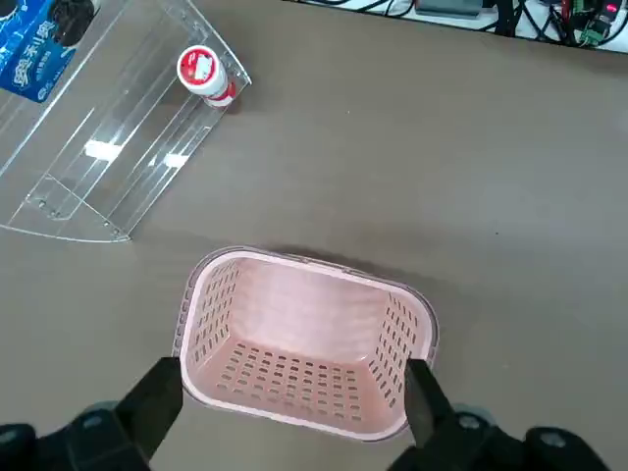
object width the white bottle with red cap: 2.0 inches.
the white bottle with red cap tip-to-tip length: 3.6 inches.
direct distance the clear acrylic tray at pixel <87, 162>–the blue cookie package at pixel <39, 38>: 10.9 inches.
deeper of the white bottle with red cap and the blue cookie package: The white bottle with red cap.
